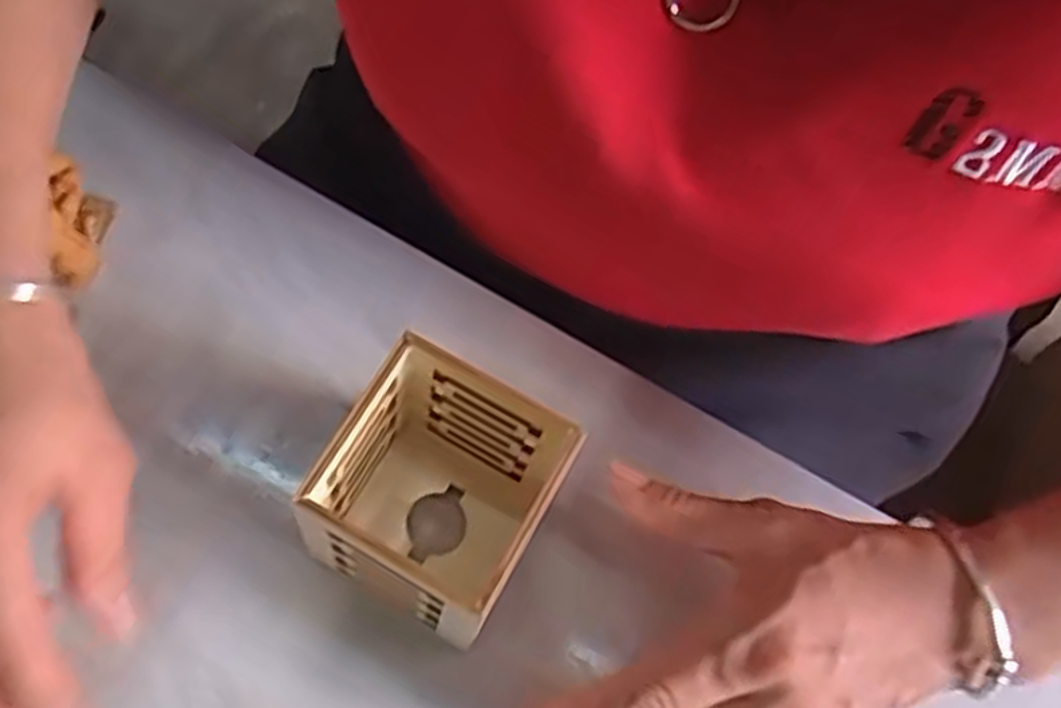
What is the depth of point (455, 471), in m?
0.282
